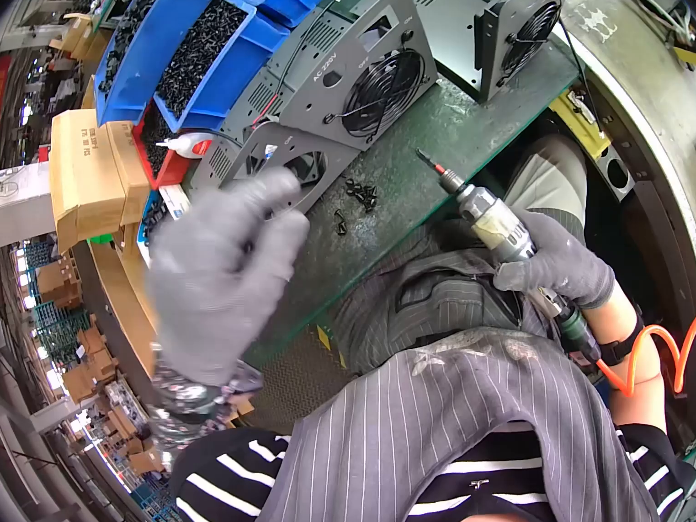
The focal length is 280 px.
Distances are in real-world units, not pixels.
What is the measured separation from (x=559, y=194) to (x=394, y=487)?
0.45 metres

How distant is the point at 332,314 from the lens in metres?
0.52

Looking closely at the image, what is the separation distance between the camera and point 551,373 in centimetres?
18.1

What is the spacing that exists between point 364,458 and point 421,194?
0.25 metres

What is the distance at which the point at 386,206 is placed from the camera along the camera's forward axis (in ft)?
0.97

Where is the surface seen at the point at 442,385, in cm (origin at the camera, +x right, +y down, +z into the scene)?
(7.7, 10.0, 20.2)

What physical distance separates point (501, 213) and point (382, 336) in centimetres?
23.8

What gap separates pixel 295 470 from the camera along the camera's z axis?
0.516 feet

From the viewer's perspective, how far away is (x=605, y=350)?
0.20 meters

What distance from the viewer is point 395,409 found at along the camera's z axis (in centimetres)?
20.4

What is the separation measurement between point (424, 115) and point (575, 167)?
1.013 ft

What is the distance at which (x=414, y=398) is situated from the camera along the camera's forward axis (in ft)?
0.69

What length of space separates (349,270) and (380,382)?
0.15 metres

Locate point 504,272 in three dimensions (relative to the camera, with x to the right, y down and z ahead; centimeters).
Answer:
(13.3, 0.9, 21.4)

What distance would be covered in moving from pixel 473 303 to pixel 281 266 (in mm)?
265

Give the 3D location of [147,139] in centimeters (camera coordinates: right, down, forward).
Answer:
(-37.6, -23.2, 39.2)

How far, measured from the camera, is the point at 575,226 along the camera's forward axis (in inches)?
13.14

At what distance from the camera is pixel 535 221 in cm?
22.0
